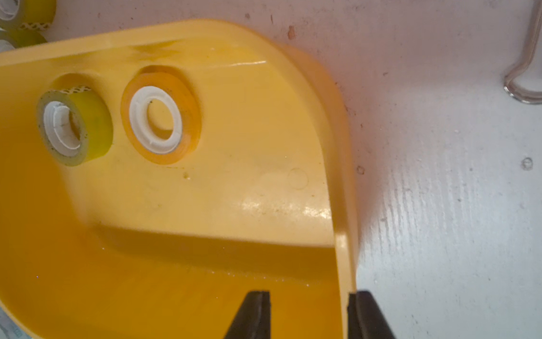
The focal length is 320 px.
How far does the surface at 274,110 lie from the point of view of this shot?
18.1 centimeters
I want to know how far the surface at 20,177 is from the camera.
25.4 centimeters
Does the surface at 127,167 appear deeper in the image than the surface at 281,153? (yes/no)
yes
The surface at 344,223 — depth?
11.4 centimeters
